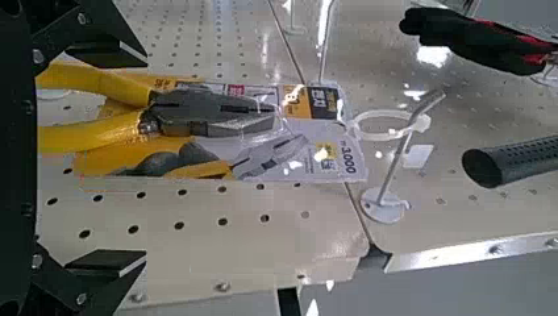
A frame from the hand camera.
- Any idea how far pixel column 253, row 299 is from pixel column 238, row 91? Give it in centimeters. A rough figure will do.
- 13 centimeters
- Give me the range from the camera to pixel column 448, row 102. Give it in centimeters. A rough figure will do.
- 33 centimeters
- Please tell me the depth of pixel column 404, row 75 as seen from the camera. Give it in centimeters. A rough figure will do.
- 37 centimeters
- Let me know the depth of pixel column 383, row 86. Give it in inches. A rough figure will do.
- 14 inches
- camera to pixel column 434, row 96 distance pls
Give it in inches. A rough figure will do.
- 6 inches
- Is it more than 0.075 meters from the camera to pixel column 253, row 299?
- Yes
